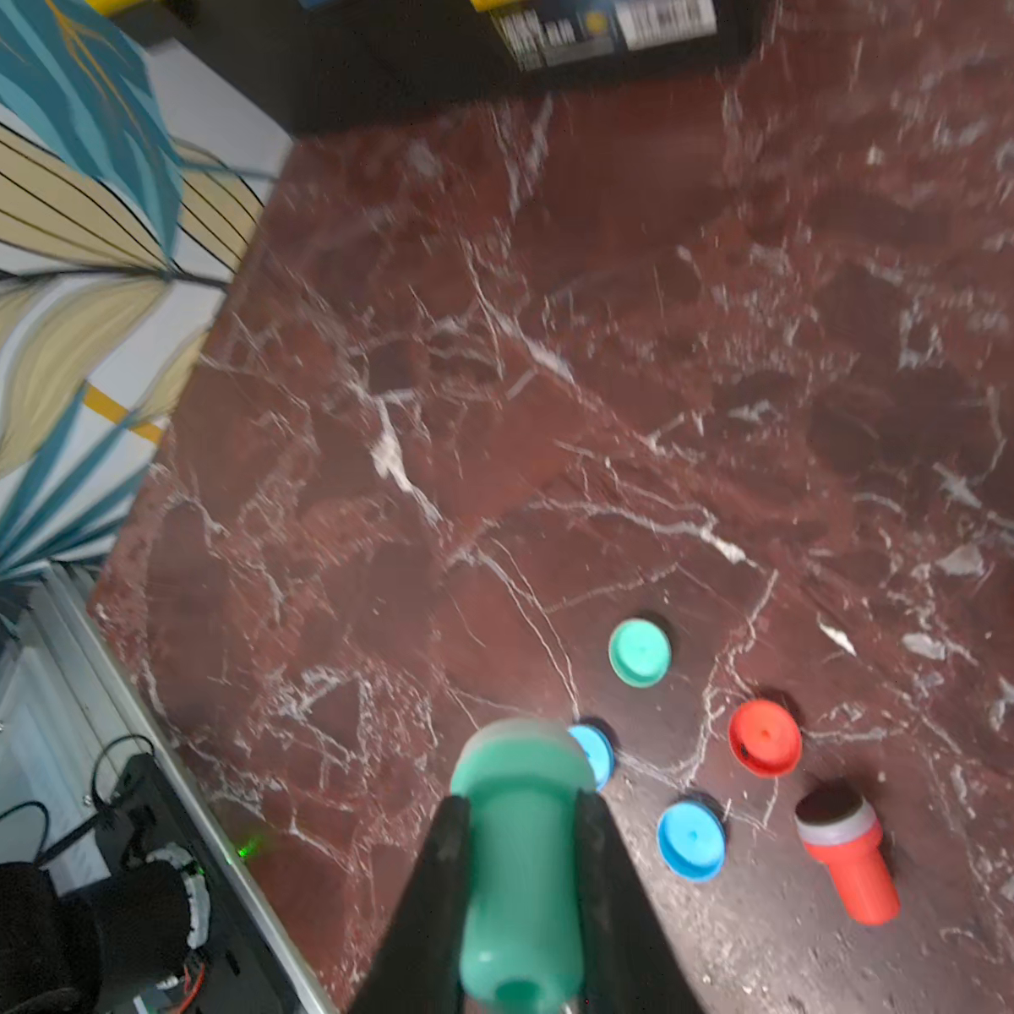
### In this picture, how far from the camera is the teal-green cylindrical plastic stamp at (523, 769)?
9.3 centimeters.

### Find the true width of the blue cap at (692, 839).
It's about 2.8 centimeters across.

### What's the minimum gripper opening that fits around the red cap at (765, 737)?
It measures about 2.6 centimeters.

